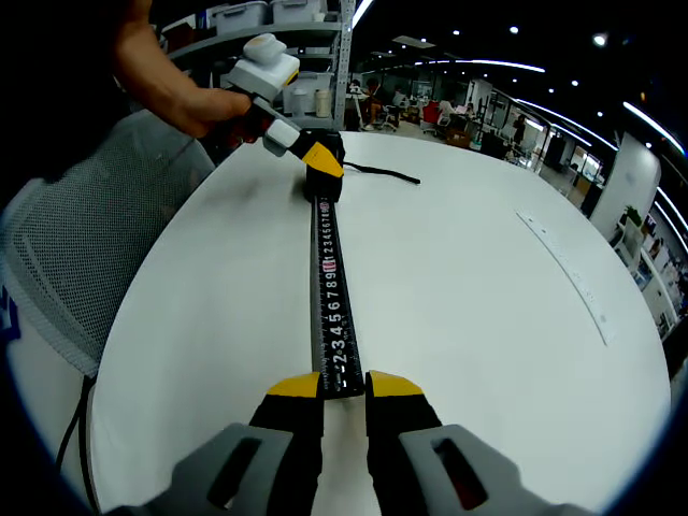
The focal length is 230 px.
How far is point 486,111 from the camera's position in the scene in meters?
3.62

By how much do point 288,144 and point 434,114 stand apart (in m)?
5.21

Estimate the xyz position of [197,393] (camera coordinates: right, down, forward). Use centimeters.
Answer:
(-10.0, 8.5, 10.8)

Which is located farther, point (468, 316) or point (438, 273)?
point (438, 273)

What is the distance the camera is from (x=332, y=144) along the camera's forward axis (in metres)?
0.24

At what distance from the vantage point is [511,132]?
3663 mm

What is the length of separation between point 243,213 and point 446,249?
0.24m

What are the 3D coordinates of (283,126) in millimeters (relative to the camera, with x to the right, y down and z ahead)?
(-71, -151, 206)

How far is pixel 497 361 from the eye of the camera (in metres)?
0.14

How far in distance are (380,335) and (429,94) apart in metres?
6.03

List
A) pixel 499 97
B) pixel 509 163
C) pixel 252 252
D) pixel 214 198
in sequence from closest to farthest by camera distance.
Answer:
pixel 252 252 < pixel 214 198 < pixel 509 163 < pixel 499 97

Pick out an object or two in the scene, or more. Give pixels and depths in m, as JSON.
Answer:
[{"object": "blade", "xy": [333, 301], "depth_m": 0.157}]

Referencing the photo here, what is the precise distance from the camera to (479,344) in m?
0.15

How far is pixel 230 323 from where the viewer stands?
151 millimetres

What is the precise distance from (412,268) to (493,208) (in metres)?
0.26

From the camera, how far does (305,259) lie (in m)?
0.21

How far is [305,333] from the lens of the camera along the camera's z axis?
153 millimetres
